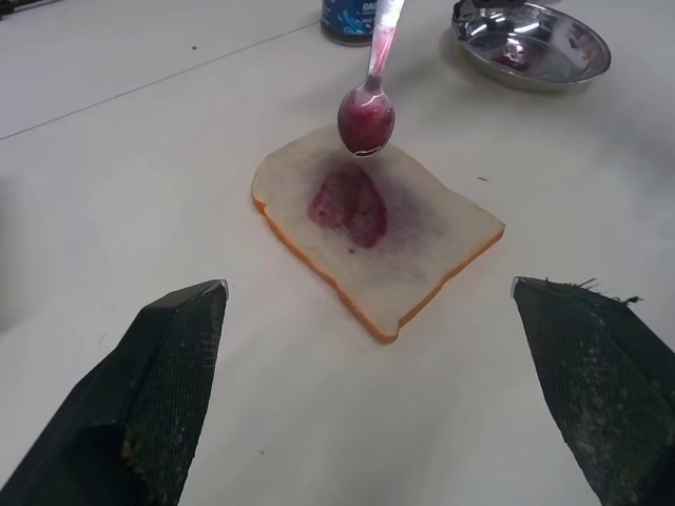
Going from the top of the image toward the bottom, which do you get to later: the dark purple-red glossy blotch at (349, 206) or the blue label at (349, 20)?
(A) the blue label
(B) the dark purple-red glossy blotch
B
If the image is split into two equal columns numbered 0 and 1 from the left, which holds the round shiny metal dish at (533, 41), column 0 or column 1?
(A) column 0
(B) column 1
B
